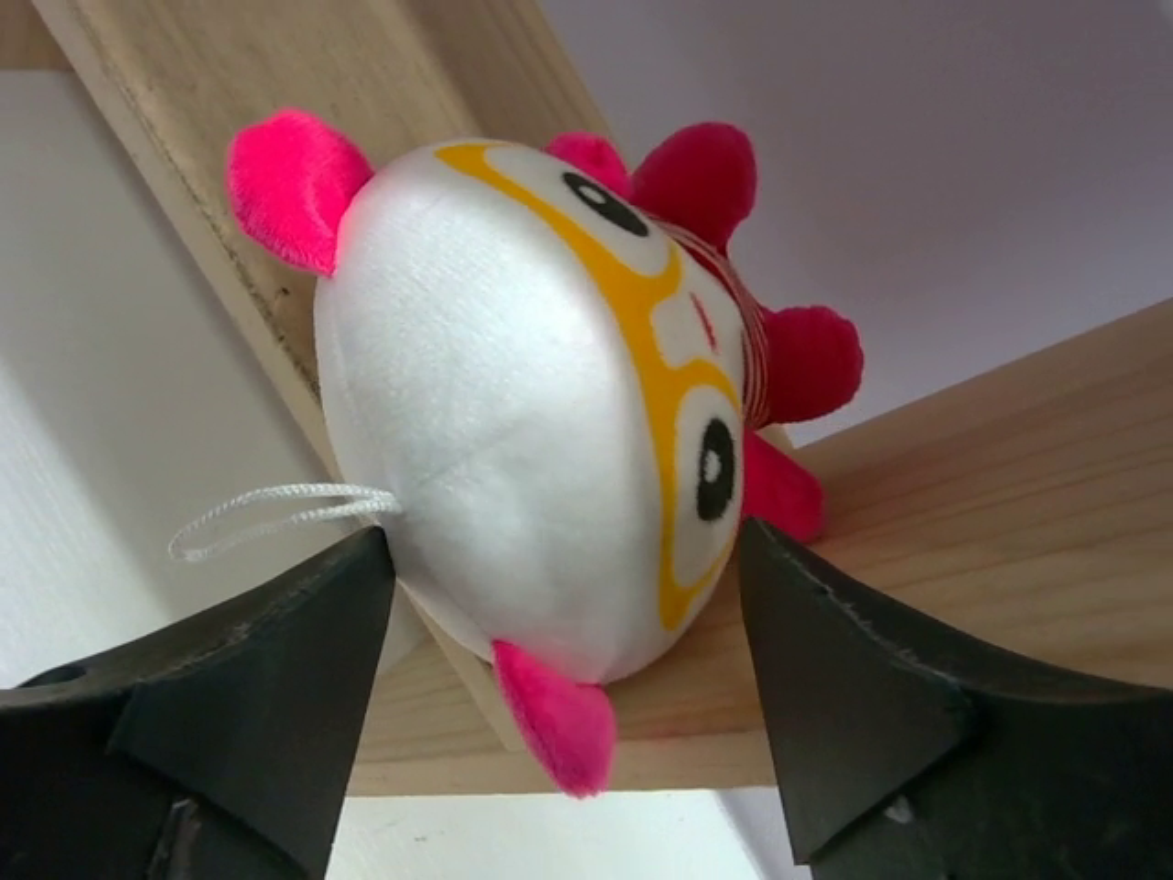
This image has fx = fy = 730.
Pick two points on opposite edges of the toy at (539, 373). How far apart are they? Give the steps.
True span: about 12.6 cm
Edges: (526, 743), (548, 149)
Span in the image = sqrt((548 - 526)^2 + (743 - 149)^2) = 594 px
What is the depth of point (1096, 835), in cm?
4.9
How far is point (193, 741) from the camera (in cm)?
7.4
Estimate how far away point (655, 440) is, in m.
0.136
